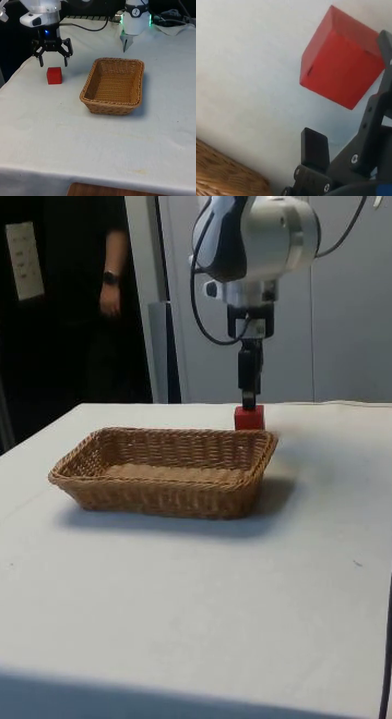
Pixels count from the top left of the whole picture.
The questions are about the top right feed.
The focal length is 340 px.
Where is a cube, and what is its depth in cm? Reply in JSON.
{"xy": [338, 63], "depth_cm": 24.8}
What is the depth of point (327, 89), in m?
0.262
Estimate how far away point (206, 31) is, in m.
0.287
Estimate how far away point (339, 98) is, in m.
0.268
